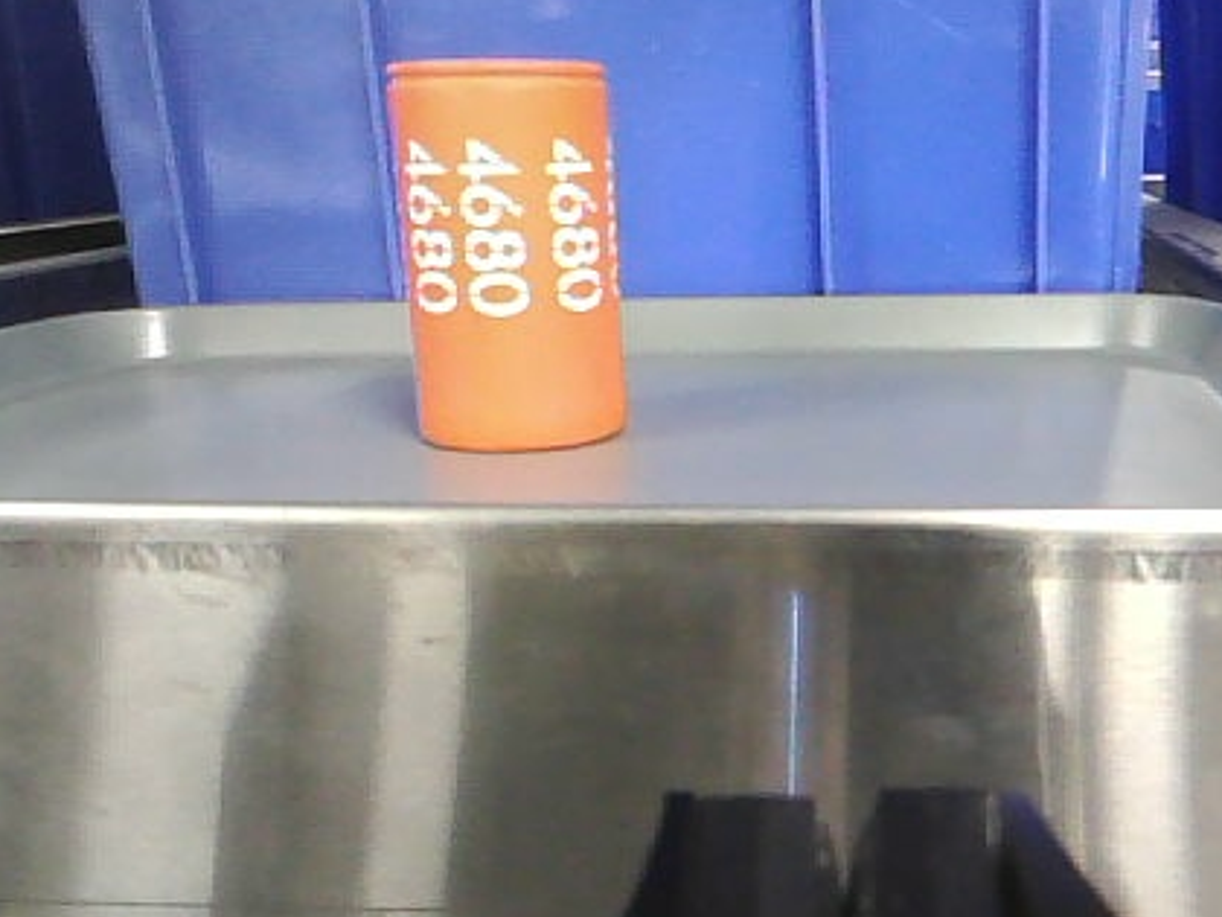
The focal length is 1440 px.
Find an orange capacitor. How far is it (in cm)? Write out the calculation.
Position in the image: (501, 138)
Endpoints: (495, 58), (524, 450)
Size in the image = sqrt((524 - 495)^2 + (450 - 58)^2) = 393 px
True size: about 8.1 cm
Distance from the camera = focal length * true size / size in the image = 1440 * 8.1 / 393 = 29.7 cm
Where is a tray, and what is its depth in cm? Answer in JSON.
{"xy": [775, 400], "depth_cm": 36.6}
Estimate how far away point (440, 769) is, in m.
0.21
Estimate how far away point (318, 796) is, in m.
0.21
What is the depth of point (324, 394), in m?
0.39
